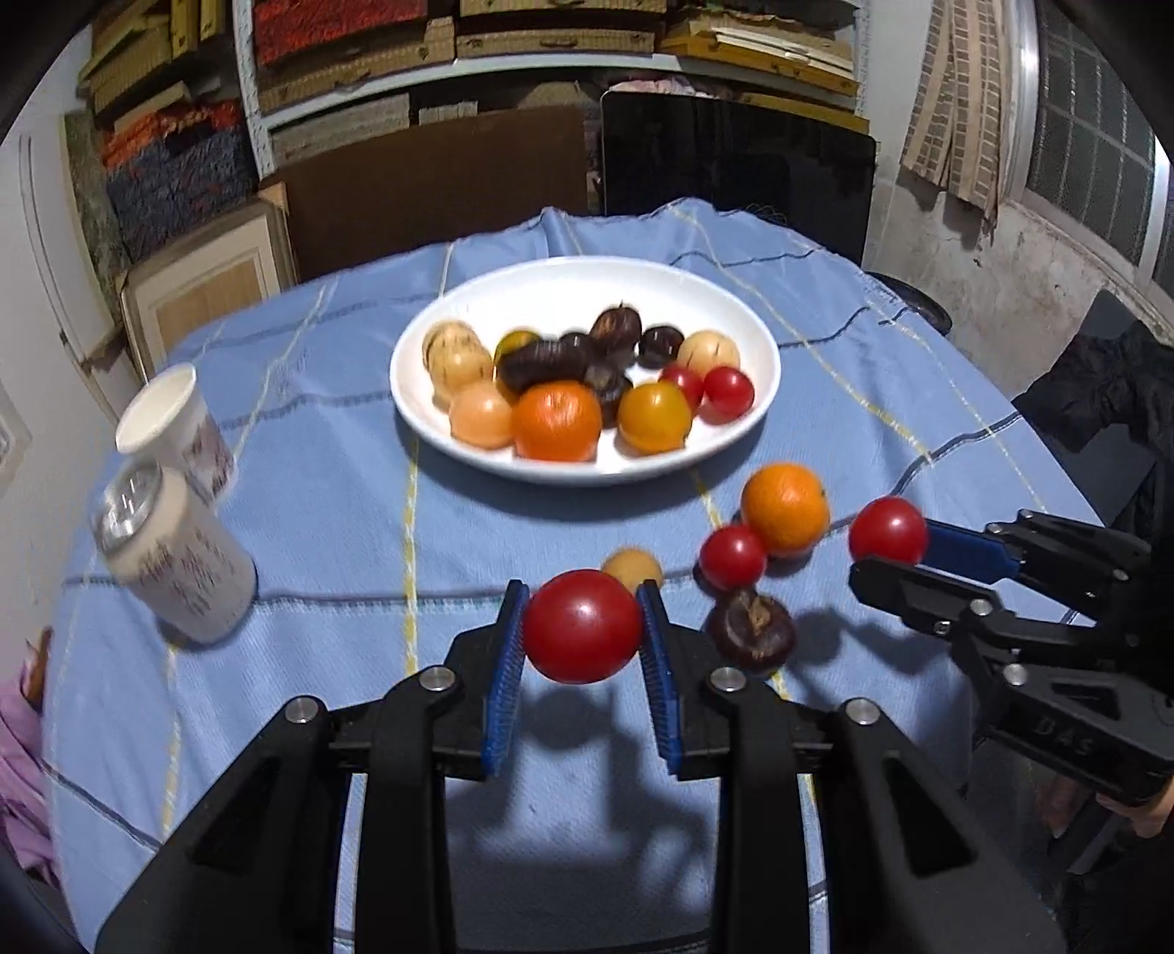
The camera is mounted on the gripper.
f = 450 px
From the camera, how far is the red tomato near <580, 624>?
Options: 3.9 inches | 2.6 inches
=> 3.9 inches
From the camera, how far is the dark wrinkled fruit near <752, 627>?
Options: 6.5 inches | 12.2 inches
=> 6.5 inches
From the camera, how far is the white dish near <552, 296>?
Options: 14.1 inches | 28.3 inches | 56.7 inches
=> 14.1 inches
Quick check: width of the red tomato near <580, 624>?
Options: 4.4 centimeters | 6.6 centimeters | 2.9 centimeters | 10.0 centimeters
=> 2.9 centimeters
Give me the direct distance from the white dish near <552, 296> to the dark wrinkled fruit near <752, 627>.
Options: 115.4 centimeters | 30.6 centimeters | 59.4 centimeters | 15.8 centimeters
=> 30.6 centimeters
